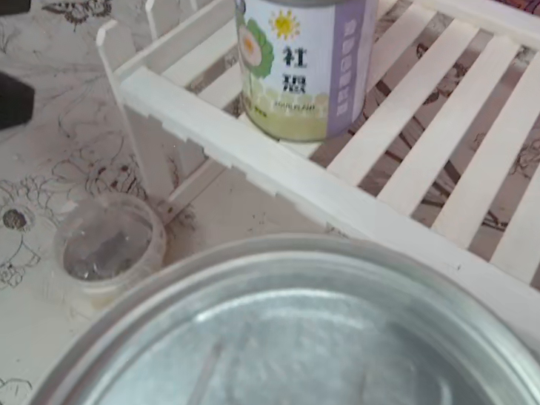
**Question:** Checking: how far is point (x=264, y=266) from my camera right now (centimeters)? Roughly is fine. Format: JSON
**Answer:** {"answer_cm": 9}

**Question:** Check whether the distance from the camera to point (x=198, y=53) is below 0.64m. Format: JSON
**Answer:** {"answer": true}

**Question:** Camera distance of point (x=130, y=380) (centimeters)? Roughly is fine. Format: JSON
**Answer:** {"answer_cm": 9}

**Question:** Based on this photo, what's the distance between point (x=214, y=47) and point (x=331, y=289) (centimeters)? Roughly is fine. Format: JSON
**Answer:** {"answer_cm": 27}

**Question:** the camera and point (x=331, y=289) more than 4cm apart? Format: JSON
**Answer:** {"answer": true}

